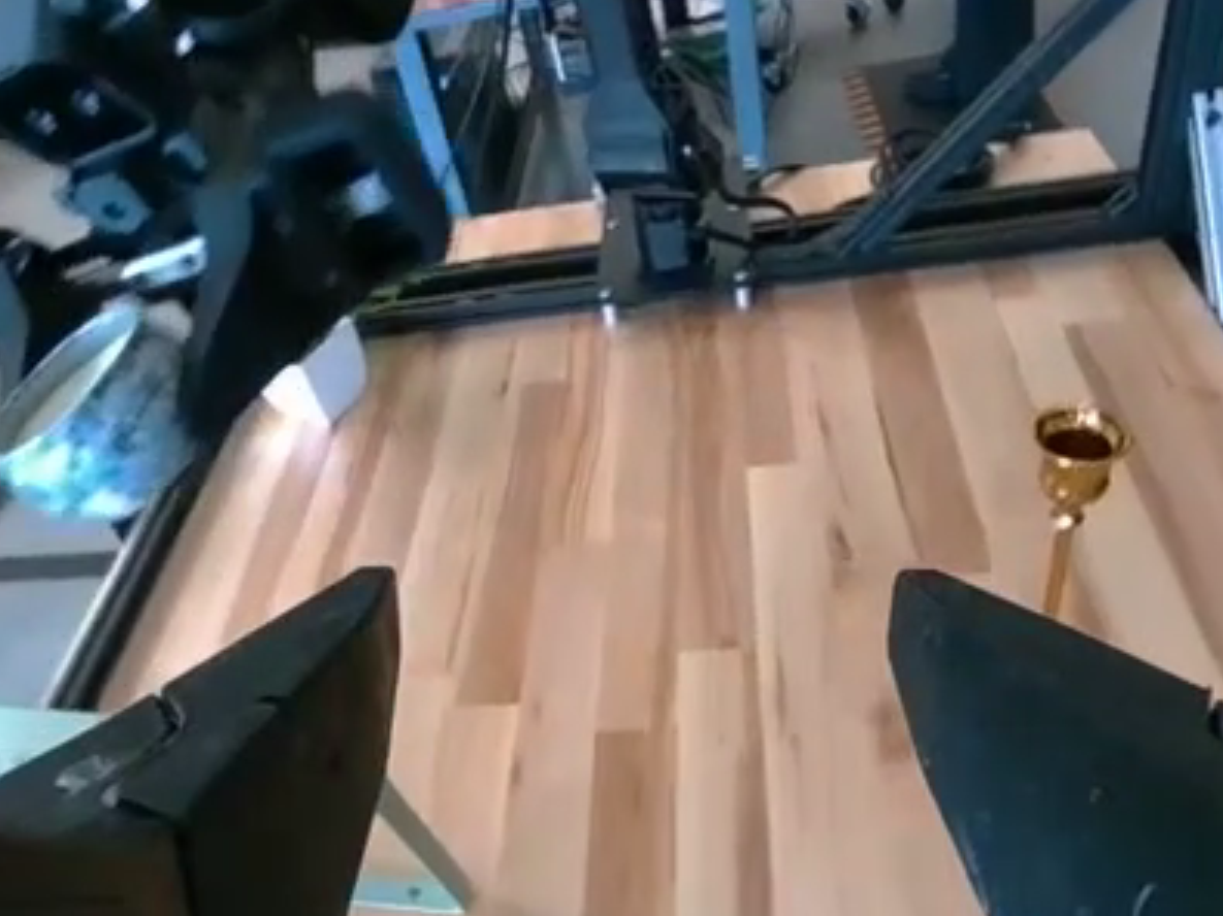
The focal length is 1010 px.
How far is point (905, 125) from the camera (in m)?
2.706
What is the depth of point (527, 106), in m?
2.899
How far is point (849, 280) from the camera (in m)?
0.798
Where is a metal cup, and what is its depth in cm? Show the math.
Location: (94, 447)
Endpoints: (23, 503), (181, 346)
Span in the image = sqrt((181 - 23)^2 + (503 - 346)^2) = 223 px
Actual span ≈ 5.9 cm
Distance from the camera = focal length * actual span / span in the image = 1010 * 5.9 / 223 = 26.7 cm
